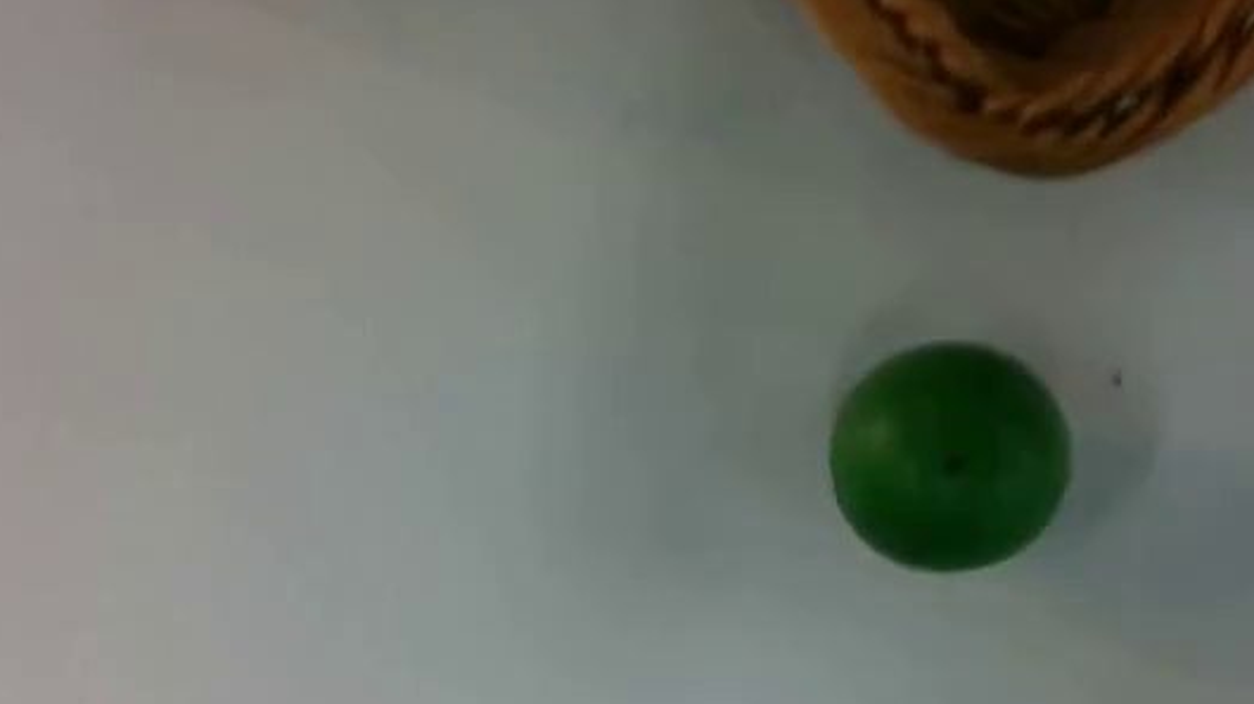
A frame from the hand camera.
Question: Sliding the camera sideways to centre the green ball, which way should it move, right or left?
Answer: right

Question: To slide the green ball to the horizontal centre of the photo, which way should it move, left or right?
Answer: left

